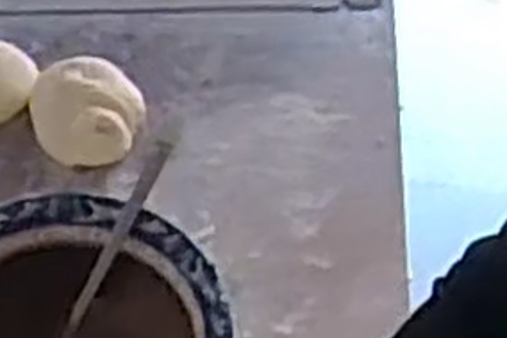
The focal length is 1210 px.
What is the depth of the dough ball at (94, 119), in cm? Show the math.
Edge pixels: (28, 112), (147, 112)
Actual size ~ 7.8 cm
Apparent size = 147 - 28 = 119 px
Depth = focal length * actual size / apparent size = 1210 * 7.8 / 119 = 79.3 cm
